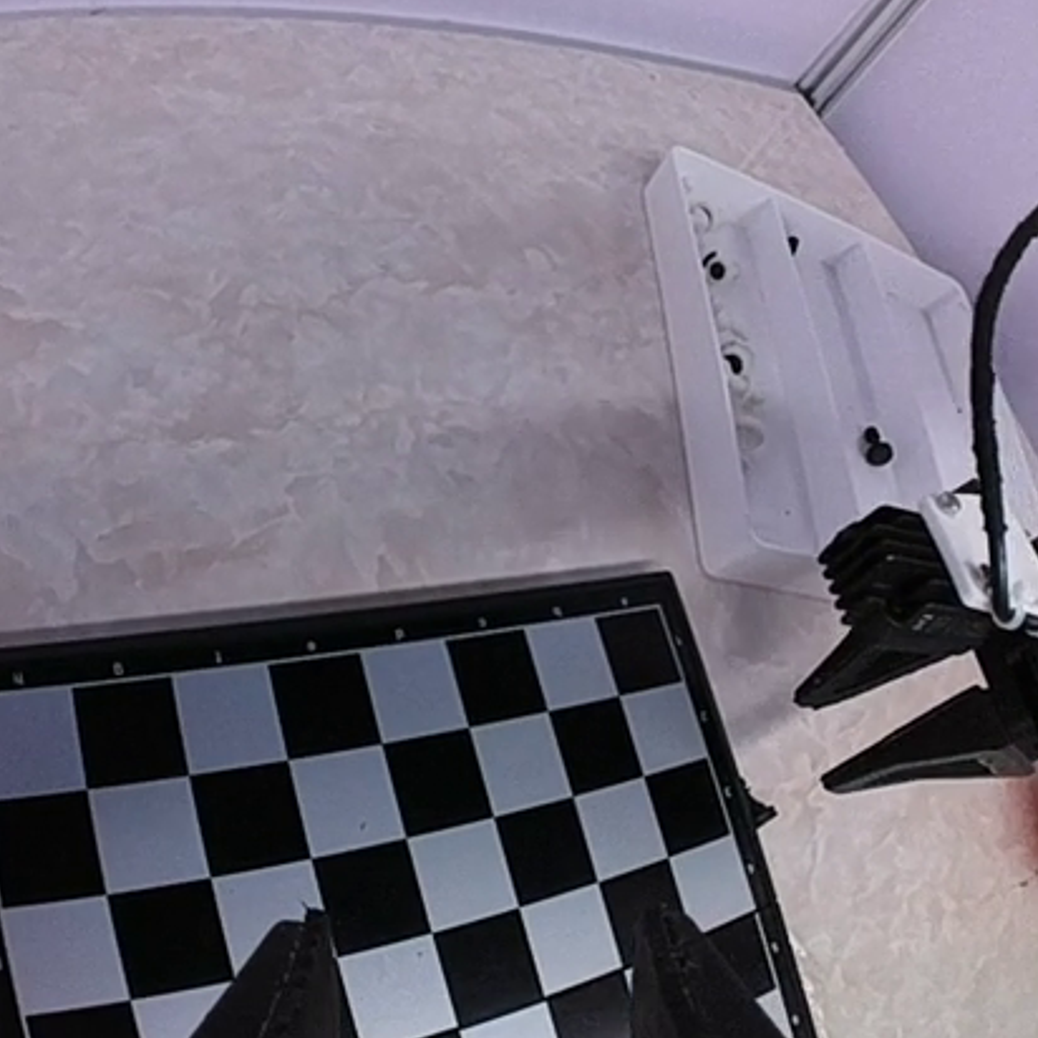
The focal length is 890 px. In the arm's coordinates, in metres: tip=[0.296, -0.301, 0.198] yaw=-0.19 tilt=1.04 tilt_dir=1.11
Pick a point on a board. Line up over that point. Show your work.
Board: pixel (482, 777)
Going straight down, the gripper lands at: (235, 967)
Error right in the image ≈ 0.077 m
Error up in the image ≈ 0.066 m
Image right, in the arm's axes = (cos(yaw), sin(yaw)) = (cos(-0.19), sin(-0.19)) = (0.982, -0.189)
Image up, in the arm's axes = (-sin(yaw), cos(yaw)) = (0.189, 0.982)
Move = error right * image right + error up * image up = 0.077 * (0.982, -0.189) + 0.066 * (0.189, 0.982) = (0.088, 0.050) m
New position = tip + move = (0.296, -0.301) + (0.088, 0.050) = (0.384, -0.251) m
Distance to move = sqrt(0.088^2 + 0.050^2) = 0.101 m
Lined up before the move (within 0.02 m)? 0.101 >= 0.02, so no
